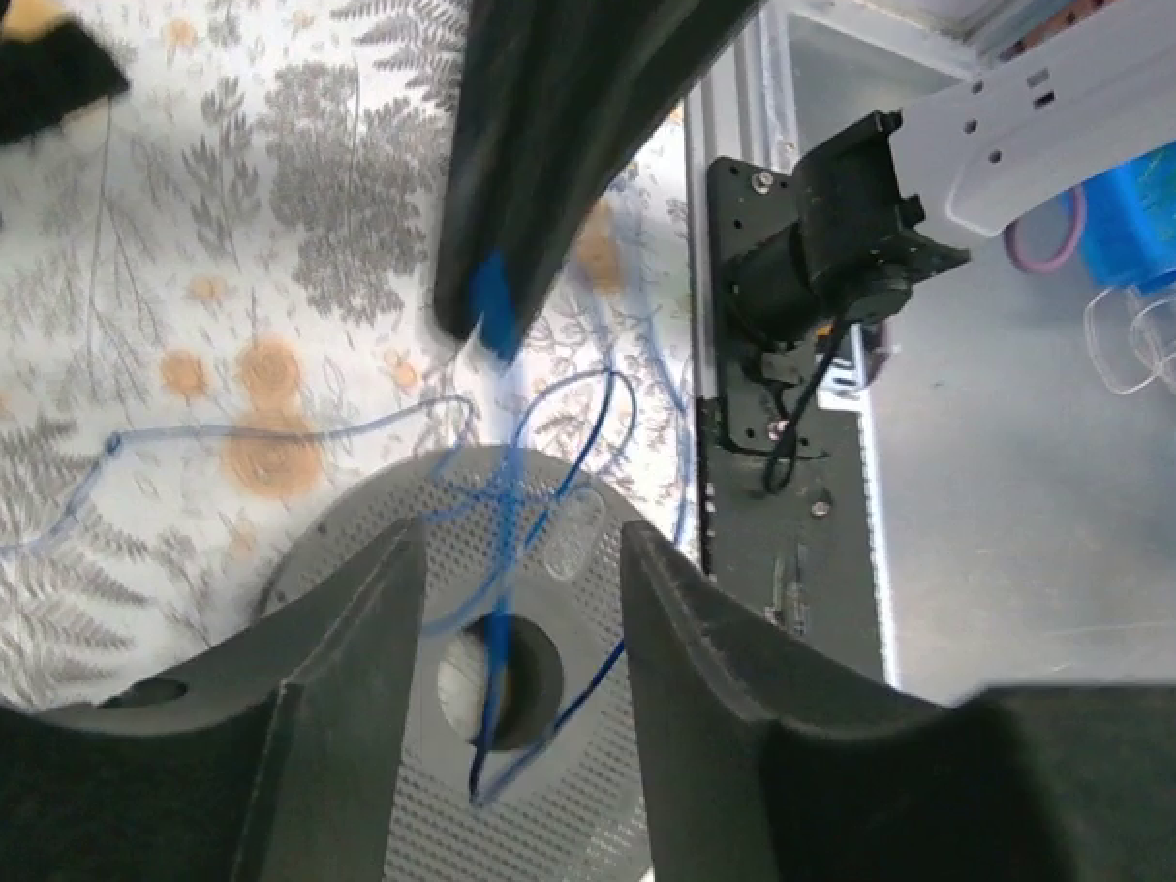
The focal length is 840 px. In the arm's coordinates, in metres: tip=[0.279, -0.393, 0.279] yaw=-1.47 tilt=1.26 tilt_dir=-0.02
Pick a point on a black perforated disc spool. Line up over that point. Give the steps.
Black perforated disc spool: at (562, 828)
Spot straight below the gripper: (323, 660)
Error right in the picture: about 0.093 m
Error up in the picture: about -0.067 m
Picture right, in the arm's axes = (cos(yaw), sin(yaw)) = (cos(-1.47), sin(-1.47)) = (0.101, -0.995)
Picture up, in the arm's axes = (-sin(yaw), cos(yaw)) = (0.995, 0.101)
Move = error right * picture right + error up * picture up = 0.093 * (0.101, -0.995) + (-0.067) * (0.995, 0.101) = (-0.057, -0.099) m
Goal = tip + move = (0.279, -0.393) + (-0.057, -0.099) = (0.222, -0.492) m
Distance to move = sqrt((-0.057)^2 + (-0.099)^2) = 0.114 m
Lined up already (within 0.02 m)? 0.114 >= 0.02, so no
